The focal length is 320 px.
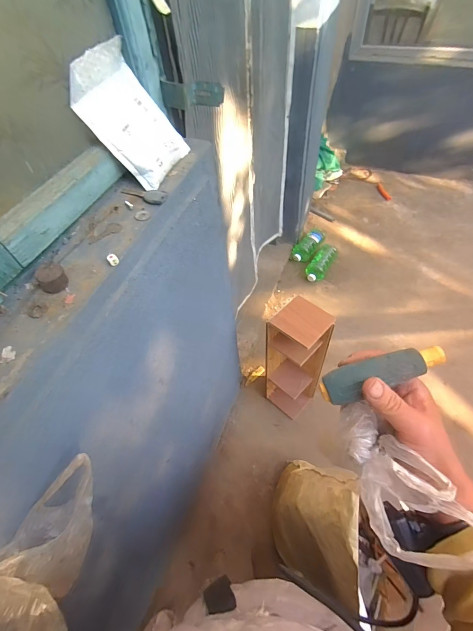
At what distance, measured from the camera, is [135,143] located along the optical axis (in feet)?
1.622

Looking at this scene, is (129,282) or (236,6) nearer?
(129,282)

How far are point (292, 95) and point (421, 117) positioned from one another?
145.8 cm

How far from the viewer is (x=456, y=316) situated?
158.3 cm

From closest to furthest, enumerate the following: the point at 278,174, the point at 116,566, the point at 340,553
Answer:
1. the point at 340,553
2. the point at 116,566
3. the point at 278,174

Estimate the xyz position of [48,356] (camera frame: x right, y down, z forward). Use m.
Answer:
(-0.217, 0.047, 0.371)

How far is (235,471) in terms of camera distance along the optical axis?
4.081 ft

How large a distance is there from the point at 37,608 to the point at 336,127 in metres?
2.793

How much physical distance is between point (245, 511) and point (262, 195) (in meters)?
1.412

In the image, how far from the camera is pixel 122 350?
492mm

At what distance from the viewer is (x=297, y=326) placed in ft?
3.118

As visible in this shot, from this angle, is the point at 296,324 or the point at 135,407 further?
the point at 296,324

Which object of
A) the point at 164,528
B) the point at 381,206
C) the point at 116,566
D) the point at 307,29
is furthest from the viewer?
the point at 381,206

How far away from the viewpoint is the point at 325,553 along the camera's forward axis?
0.650 meters

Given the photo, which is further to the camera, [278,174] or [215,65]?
[278,174]

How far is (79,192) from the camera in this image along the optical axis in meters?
0.451

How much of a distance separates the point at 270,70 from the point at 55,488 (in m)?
1.449

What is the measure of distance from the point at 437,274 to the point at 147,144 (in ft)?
6.009

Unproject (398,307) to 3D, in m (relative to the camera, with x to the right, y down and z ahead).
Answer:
(0.840, -0.043, 1.657)

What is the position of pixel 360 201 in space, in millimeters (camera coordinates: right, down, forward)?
(865, -796, 2233)

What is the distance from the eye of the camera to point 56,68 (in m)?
0.401

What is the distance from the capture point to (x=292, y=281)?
72.13 inches

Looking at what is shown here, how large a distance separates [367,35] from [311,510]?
2.626 meters
